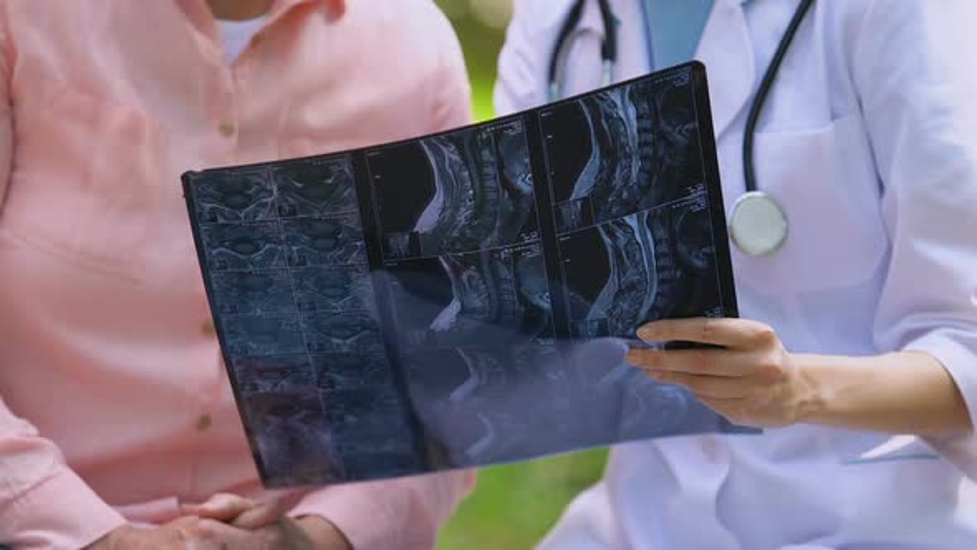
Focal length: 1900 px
(1) I need the width of the stethoscope chest piece.
Solution: 0.04 metres
(2) how long is the x-ray film actually, not in the image
Solution: 0.38 metres
(3) Tell me the distance from the viewpoint to the stethoscope chest piece.
Solution: 1.46 metres
(4) 0.3 metres wide hole, the lab coat pocket located at (818, 209) pass or not
Solution: Yes
